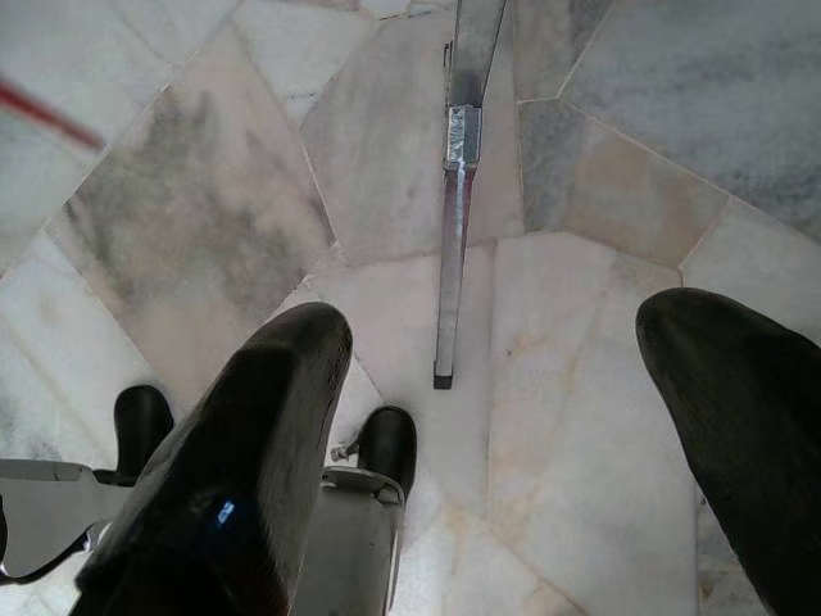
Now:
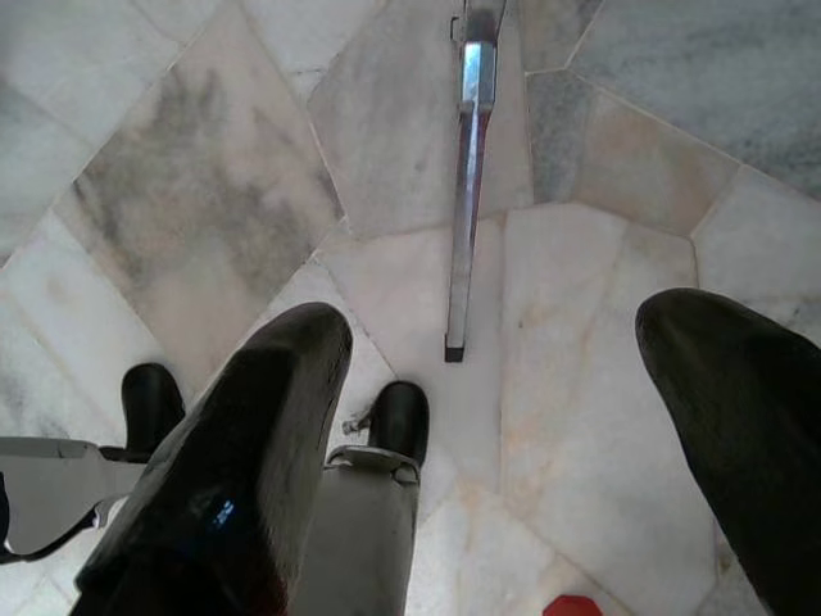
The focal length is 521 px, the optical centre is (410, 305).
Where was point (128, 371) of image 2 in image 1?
[121, 393]
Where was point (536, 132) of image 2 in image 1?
[528, 161]
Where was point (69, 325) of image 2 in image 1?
[61, 346]
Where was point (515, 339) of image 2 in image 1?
[503, 367]
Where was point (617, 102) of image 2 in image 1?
[609, 132]
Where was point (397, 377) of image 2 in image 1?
[385, 403]
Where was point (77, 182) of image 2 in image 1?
[69, 203]
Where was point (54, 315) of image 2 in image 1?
[46, 335]
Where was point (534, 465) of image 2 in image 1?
[520, 491]
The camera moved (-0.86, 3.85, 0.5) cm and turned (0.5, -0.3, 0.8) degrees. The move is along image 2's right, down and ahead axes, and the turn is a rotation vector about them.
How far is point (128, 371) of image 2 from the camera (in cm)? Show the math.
Same point in image 1: (121, 393)
Lens distortion: small
Corrected for the turn = (121, 393) rotated by (-0.5, 0.3, -0.8) degrees = (125, 401)
Shift in y = 401 - 371 = 30 px
Pixels from centre = 401 - 305 = 96 px
Depth = (focal length * move down - pixels from centre * move ahead) / shift = (521 * 3.85 - 96 * 0.5) / 30 = (2005.85 - 48) / 30 = 1957.85 / 30 = 65.3 cm
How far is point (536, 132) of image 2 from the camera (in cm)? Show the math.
Same point in image 1: (528, 161)
Lens distortion: small
Corrected for the turn = (528, 161) rotated by (-0.5, 0.3, -0.8) degrees = (529, 164)
Shift in y = 164 - 132 = 32 px
Pixels from centre = 164 - 305 = -141 px
Depth = (focal length * move down - pixels from centre * move ahead) / shift = (521 * 3.85 - (-141) * 0.5) / 32 = (2005.85 - (-70.5)) / 32 = 2076.35 / 32 = 64.9 cm
